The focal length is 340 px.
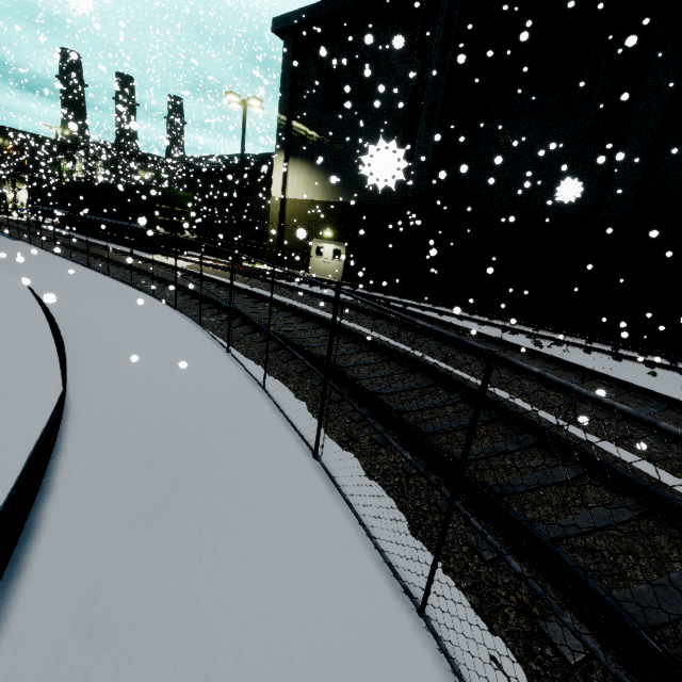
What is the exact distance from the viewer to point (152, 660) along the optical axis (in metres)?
2.12

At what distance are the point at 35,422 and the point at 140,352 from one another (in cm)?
295

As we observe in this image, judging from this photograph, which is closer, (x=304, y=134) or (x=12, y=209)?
(x=304, y=134)

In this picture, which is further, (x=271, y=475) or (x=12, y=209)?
(x=12, y=209)

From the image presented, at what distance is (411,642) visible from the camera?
7.76ft

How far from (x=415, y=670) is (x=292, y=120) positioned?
2783 cm

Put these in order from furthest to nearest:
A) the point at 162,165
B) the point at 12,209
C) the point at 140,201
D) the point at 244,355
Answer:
1. the point at 162,165
2. the point at 12,209
3. the point at 140,201
4. the point at 244,355

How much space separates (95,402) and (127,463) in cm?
148

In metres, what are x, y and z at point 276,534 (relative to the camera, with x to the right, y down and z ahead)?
(-0.57, 1.72, 3.04)

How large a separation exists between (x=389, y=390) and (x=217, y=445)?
123 inches

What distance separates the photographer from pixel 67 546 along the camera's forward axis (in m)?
3.00

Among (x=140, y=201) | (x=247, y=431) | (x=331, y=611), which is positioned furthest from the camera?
(x=140, y=201)

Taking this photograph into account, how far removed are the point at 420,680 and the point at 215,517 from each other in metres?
2.01

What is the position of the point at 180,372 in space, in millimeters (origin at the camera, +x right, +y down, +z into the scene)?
(-2822, 553, 6000)

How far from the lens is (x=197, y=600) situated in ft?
8.02

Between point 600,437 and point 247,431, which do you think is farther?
point 600,437

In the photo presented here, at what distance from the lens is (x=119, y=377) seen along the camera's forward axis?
5594 millimetres

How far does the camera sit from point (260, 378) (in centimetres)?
623

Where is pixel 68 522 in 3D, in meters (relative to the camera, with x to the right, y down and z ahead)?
(-2.56, 1.71, 3.20)

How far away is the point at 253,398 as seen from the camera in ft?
18.0

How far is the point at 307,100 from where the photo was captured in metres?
22.6

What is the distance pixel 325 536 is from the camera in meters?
3.10

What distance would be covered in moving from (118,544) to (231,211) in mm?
32056
